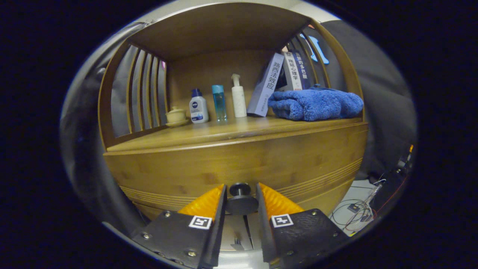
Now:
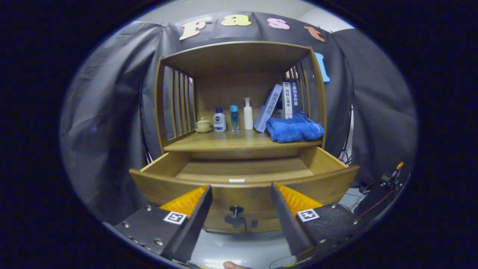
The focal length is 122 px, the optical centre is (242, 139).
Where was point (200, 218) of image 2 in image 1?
on the gripper
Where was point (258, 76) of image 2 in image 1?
[245, 56]
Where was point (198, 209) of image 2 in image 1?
on the gripper
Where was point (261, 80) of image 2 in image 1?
[250, 61]
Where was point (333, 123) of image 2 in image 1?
hidden
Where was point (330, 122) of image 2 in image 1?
hidden
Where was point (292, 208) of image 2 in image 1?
on the gripper
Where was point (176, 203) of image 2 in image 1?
on the gripper
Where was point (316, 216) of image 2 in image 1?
on the gripper
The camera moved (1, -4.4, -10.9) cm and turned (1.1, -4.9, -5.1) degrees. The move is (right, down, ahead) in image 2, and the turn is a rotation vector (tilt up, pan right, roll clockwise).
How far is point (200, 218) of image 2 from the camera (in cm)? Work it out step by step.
Same point in image 1: it moves with the camera, so can't triangulate
Depth by eye ≈ 8.3 cm
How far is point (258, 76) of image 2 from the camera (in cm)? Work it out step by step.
Same point in image 1: (245, 56)
Lens distortion: too large to triangulate
Depth by eye ≈ 53.8 cm
